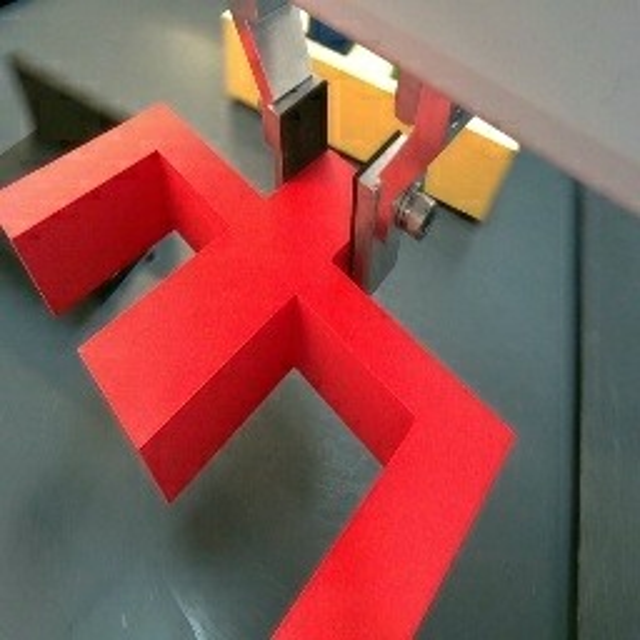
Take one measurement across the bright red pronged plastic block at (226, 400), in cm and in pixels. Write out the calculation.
True span ≈ 7.3 cm
Opposite edges: (141, 452), (378, 309)
Span in the image = sqrt((378 - 141)^2 + (452 - 309)^2) = 277 px
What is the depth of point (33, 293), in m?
0.226
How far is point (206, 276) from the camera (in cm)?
12.3
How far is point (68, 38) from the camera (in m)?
0.357
